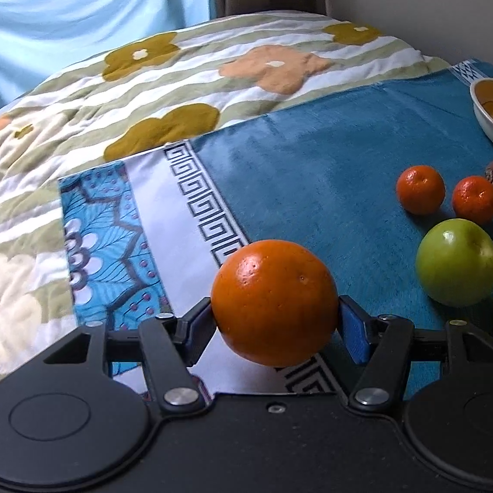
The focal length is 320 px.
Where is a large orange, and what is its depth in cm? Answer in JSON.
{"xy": [274, 296], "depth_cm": 12.6}
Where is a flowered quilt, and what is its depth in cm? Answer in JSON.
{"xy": [4, 292], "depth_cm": 39.7}
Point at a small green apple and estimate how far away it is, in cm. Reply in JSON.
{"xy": [456, 263], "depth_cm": 15.2}
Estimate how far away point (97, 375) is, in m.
0.061
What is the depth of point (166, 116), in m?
0.643
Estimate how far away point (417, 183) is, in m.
0.213
